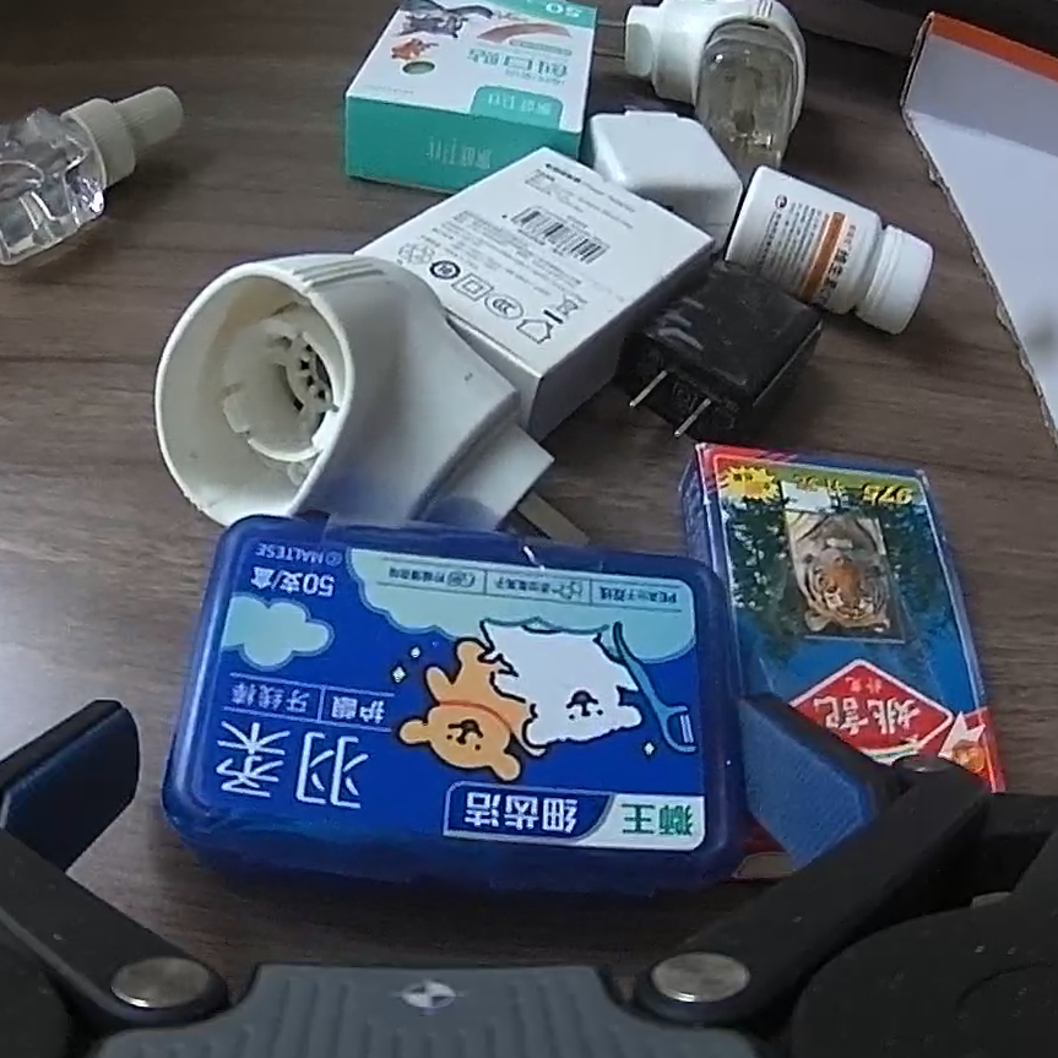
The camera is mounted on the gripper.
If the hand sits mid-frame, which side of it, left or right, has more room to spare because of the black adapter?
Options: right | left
left
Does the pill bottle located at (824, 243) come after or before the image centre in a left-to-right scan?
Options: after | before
after
